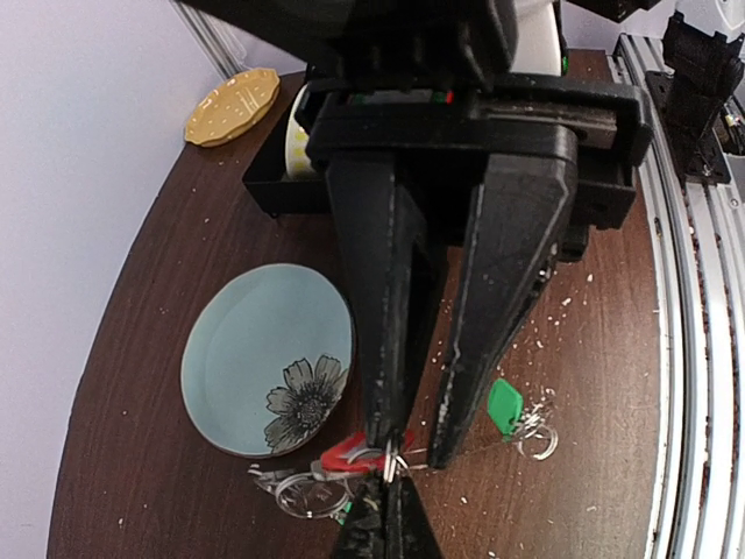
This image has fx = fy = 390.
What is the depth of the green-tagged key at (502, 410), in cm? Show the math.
Actual size ≈ 3.5 cm
Opposite edges: (497, 426), (512, 385)
Size in pixels = √((512 - 497)² + (426 - 385)²) = 44 px
Distance = focal length · actual size / size in pixels = 390 · 3.5 / 44 = 31.0 cm
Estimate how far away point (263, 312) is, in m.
0.39
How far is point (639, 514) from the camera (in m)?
0.22
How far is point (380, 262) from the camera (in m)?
0.09
